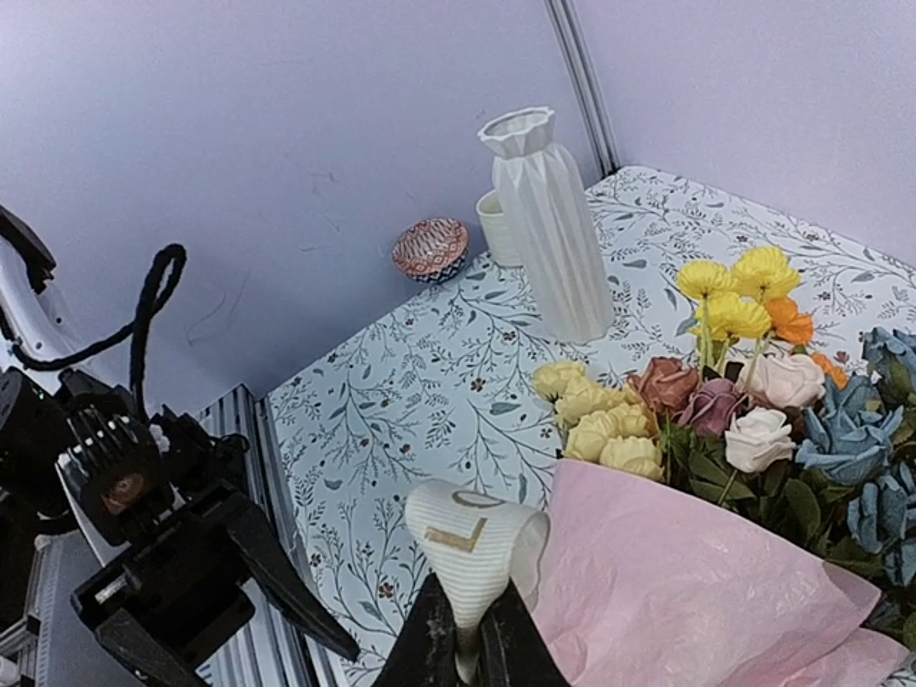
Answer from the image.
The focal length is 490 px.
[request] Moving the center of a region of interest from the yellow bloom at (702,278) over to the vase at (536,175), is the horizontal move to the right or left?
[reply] left
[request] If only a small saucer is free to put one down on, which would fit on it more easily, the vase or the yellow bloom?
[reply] the yellow bloom
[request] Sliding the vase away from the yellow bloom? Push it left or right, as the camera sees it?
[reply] left
